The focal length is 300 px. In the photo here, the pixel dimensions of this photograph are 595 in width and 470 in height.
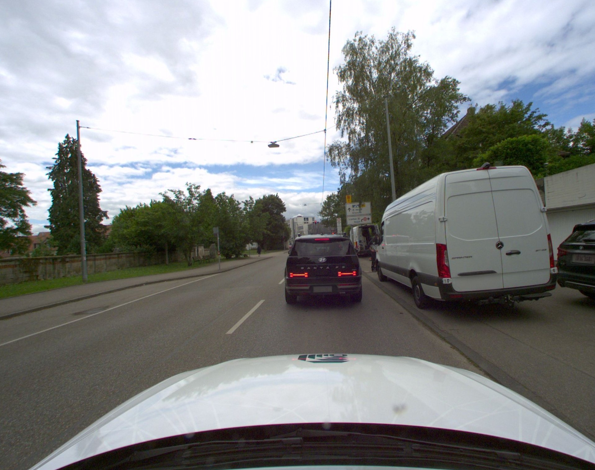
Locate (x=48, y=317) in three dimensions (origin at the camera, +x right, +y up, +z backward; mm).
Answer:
(-6754, -2222, -8713)

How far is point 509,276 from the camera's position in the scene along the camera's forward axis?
4772mm

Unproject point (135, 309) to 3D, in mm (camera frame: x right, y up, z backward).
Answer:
(-4439, -2035, -8665)

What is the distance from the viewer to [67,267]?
63.7ft

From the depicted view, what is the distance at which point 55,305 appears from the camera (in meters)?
10.3

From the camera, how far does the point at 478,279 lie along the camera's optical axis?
4827mm

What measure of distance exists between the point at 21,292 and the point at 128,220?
19.5m

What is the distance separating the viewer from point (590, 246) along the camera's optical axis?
4742 millimetres

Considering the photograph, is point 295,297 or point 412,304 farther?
point 295,297

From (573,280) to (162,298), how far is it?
10770 mm

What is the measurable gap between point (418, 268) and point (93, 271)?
2274cm

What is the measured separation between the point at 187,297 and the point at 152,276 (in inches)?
397

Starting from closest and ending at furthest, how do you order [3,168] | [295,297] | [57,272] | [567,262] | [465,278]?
[465,278] < [567,262] < [295,297] < [57,272] < [3,168]

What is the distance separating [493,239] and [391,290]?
13.3ft

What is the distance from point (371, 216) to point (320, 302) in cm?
1766

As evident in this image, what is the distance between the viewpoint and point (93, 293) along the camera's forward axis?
12.3m

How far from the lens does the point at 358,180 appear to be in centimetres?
2307

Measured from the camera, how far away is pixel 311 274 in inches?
270

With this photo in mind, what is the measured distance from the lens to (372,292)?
27.7 ft

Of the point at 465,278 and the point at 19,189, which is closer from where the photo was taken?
the point at 465,278

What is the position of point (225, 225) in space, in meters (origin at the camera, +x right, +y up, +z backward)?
(-7.74, 1.04, -33.51)

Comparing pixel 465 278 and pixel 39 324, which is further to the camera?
pixel 39 324

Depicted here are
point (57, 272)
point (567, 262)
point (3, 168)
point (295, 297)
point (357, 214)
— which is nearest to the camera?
point (567, 262)
